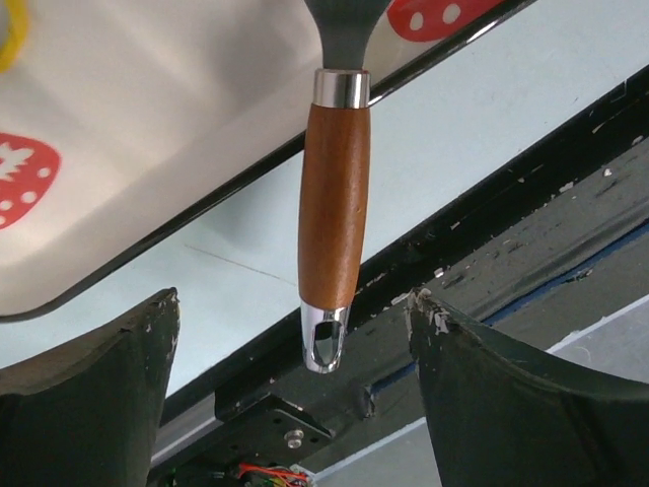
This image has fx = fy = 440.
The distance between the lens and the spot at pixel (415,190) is 213 millimetres.
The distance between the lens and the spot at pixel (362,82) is 141 millimetres.
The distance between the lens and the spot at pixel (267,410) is 290 millimetres.
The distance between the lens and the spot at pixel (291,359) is 273 millimetres.
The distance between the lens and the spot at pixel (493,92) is 191 millimetres.
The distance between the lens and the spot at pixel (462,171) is 212 millimetres.
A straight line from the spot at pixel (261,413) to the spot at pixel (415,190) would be 182 millimetres long.
